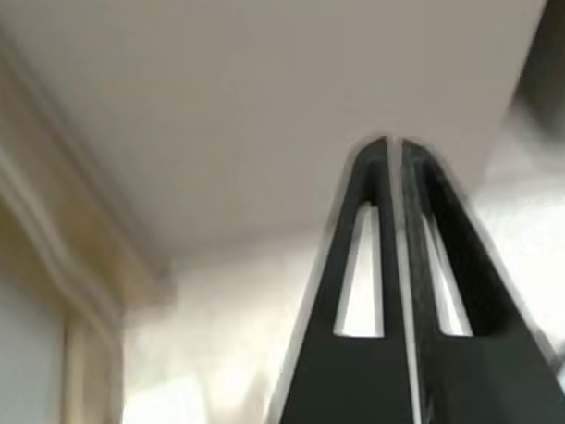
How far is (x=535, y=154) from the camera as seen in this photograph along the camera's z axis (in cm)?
76.7

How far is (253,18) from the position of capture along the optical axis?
17.25 inches

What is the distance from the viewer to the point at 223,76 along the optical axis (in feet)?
1.61

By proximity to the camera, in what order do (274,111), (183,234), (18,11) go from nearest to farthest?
(18,11)
(274,111)
(183,234)

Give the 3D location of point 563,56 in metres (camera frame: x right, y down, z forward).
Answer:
(0.327, -0.180, 0.661)

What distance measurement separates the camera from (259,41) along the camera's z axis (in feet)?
1.50

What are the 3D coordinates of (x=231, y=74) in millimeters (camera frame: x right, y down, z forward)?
(-41, -112, 490)

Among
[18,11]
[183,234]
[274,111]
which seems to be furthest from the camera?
[183,234]

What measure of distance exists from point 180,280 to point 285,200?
0.21 m

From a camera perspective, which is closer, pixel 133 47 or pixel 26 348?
pixel 133 47

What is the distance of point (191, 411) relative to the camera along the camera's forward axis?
754 mm

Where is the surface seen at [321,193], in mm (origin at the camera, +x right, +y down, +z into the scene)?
(46, -22, 699)

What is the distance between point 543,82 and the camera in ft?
2.39

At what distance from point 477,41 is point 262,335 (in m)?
0.45

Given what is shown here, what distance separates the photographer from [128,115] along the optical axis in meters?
0.52

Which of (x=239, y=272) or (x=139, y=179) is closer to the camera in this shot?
(x=139, y=179)

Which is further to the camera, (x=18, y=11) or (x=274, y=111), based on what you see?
(x=274, y=111)

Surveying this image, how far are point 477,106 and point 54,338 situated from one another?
510 mm

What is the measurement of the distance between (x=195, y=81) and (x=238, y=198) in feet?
0.67

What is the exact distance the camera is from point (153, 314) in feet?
2.71

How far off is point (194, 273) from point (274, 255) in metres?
0.11

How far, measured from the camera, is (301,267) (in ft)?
2.62

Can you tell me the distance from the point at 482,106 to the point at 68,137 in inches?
15.00
